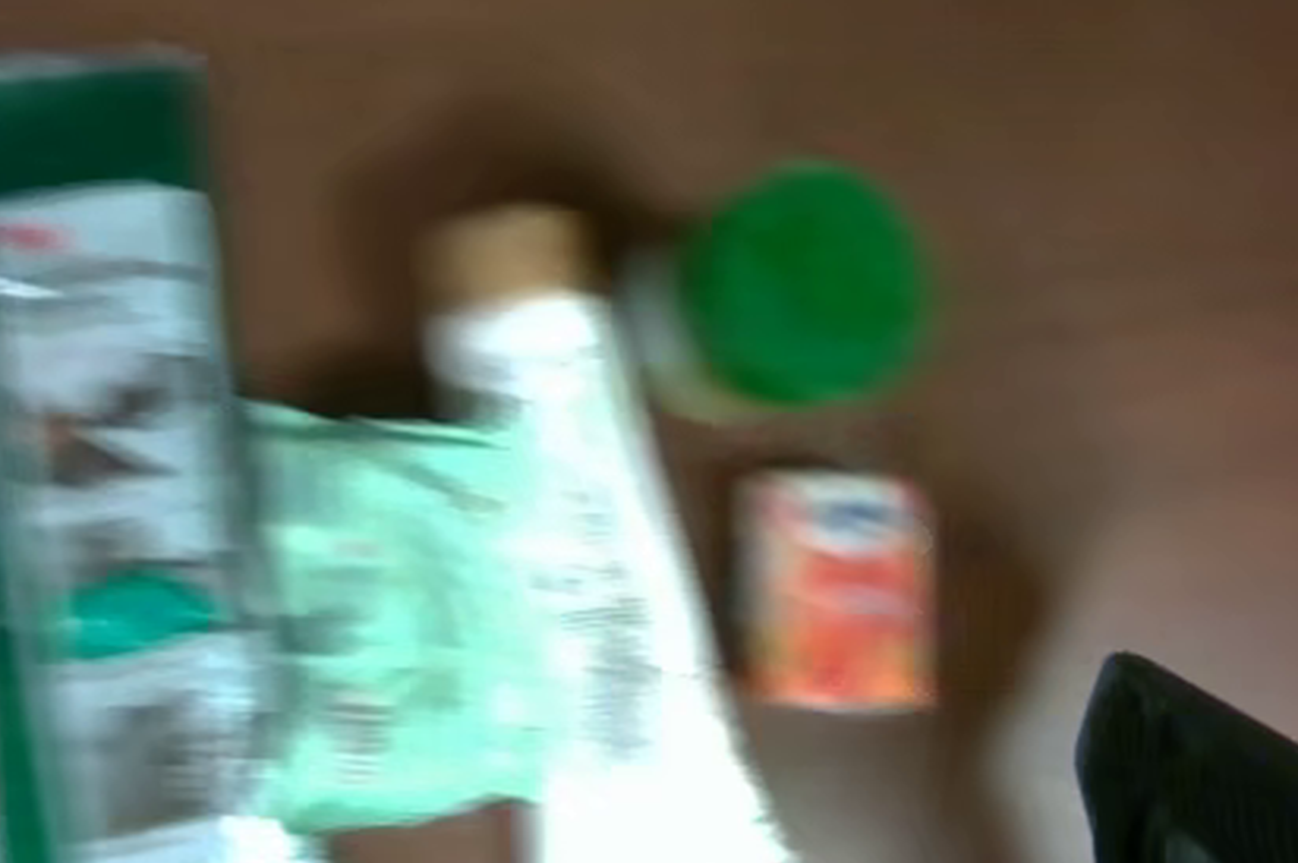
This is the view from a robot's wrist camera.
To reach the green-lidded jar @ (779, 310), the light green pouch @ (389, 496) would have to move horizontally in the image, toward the right.
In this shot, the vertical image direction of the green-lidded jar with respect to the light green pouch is up.
